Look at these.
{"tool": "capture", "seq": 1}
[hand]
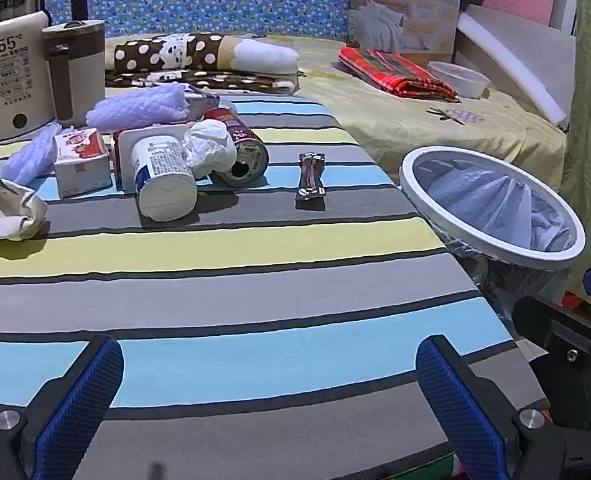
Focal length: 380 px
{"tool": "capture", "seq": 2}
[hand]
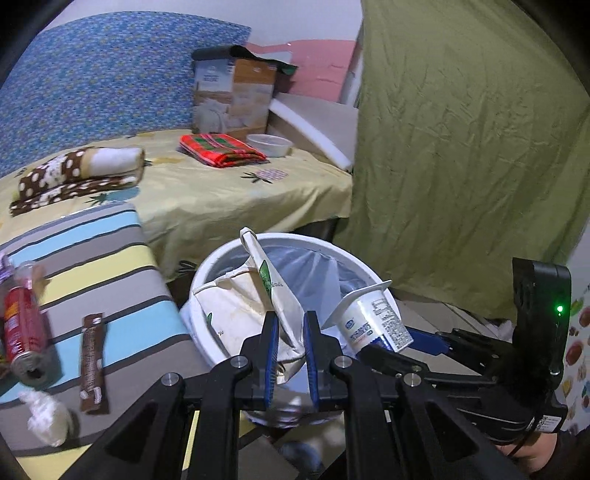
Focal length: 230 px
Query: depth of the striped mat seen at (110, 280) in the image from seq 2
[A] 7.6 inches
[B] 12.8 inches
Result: A
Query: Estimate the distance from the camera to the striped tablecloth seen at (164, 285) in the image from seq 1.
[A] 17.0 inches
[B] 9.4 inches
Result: B
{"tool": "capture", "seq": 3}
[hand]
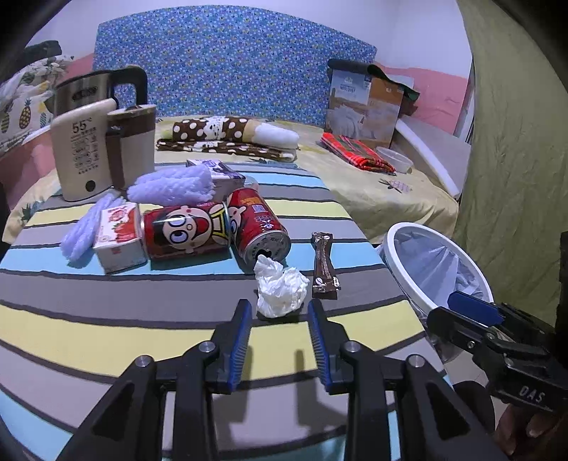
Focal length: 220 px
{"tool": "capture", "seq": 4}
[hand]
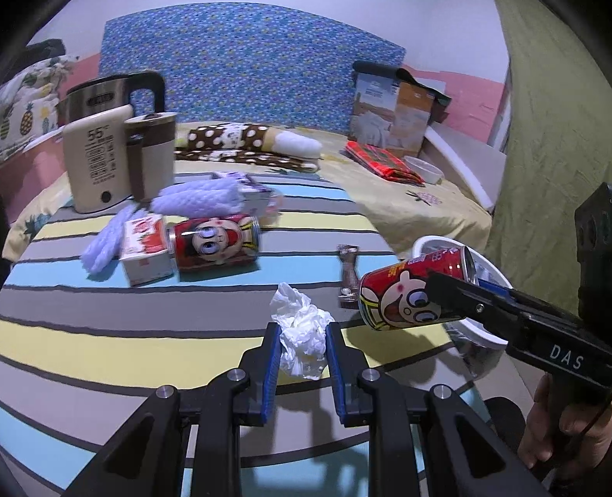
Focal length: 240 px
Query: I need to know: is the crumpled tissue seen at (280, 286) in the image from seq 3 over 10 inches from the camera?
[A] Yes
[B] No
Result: B
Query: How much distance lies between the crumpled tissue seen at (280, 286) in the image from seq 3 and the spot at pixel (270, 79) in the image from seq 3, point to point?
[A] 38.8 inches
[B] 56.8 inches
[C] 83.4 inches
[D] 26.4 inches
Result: B
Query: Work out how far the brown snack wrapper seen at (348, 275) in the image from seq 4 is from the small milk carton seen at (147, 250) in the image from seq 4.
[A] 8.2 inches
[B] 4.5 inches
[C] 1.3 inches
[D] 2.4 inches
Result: A
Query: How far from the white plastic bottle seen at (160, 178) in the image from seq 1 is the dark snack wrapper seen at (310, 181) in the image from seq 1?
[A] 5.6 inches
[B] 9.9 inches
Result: A
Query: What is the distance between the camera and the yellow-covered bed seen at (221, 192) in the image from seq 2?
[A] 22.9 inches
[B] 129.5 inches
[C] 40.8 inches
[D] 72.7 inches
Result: A
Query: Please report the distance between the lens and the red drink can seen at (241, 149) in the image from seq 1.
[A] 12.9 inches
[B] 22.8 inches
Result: A
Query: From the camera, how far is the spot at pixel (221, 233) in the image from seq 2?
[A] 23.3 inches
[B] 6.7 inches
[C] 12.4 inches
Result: A
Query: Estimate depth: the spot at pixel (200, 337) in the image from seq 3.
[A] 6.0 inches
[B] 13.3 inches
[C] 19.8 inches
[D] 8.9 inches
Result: A
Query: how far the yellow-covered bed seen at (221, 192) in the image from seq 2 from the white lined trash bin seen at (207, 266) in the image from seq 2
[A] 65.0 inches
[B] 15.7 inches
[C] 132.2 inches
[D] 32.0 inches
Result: B
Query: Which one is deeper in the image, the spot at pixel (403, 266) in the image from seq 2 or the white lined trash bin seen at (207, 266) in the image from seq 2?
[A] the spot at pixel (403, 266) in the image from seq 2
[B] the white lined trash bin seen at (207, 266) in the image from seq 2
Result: A
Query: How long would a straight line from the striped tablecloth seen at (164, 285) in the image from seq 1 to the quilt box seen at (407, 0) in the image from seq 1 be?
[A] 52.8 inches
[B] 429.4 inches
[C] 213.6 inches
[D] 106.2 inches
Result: A
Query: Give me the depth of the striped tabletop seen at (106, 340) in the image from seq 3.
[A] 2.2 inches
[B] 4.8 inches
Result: B
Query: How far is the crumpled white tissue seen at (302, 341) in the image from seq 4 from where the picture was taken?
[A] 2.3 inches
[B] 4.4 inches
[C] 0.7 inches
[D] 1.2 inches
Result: B
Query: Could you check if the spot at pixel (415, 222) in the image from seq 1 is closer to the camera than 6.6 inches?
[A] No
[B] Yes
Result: A
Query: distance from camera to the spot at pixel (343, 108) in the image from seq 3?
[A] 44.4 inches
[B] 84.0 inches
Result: A
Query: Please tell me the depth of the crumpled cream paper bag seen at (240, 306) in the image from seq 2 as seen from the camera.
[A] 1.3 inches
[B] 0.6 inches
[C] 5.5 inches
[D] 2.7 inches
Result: C
